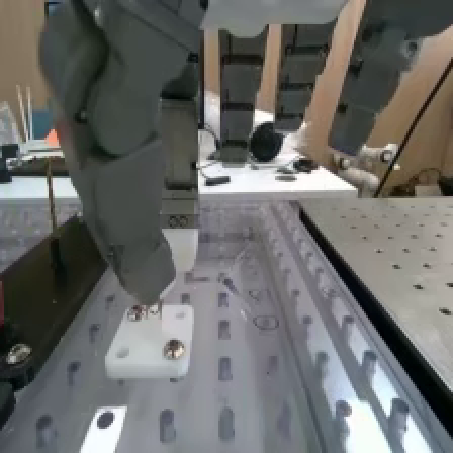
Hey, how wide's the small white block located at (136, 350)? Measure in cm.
About 4.0 cm.
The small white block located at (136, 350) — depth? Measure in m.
It's roughly 0.137 m from the lens.
